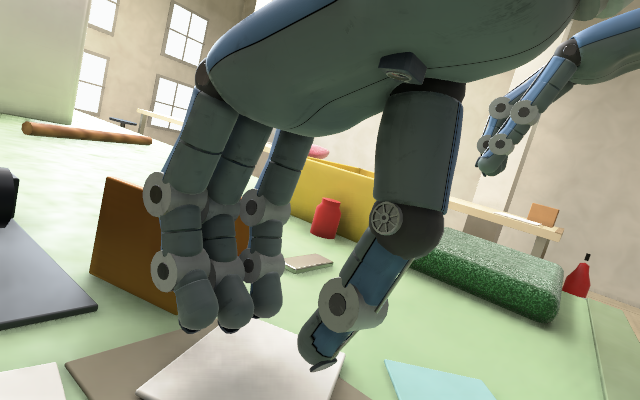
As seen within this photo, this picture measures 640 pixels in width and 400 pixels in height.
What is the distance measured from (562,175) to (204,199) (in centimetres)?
626.7

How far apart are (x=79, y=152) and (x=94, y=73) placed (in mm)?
7653

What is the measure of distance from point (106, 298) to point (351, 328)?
0.704ft

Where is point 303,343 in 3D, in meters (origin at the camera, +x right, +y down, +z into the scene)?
(-0.009, 0.083, 0.209)

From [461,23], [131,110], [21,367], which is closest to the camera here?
[461,23]

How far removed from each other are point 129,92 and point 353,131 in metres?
4.84

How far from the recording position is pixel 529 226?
116.29 inches

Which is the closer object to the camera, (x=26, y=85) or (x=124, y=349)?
(x=124, y=349)

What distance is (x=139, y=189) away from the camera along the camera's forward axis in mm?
299

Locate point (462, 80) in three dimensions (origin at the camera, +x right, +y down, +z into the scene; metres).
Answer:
(0.069, -0.058, 0.177)

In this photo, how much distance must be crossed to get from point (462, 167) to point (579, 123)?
5.569 ft

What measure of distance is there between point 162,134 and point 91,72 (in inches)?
76.50

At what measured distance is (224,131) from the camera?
199 mm

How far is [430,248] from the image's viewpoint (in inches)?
7.22

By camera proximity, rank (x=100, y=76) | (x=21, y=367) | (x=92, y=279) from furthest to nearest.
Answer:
(x=100, y=76) → (x=92, y=279) → (x=21, y=367)

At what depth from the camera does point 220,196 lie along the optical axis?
233 millimetres

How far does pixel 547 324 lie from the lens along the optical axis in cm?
52.5

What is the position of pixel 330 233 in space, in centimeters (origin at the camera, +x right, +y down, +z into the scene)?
(2.0, 6.3, 68.0)

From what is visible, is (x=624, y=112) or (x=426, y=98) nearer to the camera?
(x=426, y=98)

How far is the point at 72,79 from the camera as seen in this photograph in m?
1.30

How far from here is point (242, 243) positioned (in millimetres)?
374

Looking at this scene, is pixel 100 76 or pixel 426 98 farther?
pixel 100 76

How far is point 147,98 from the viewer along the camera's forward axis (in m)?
8.08
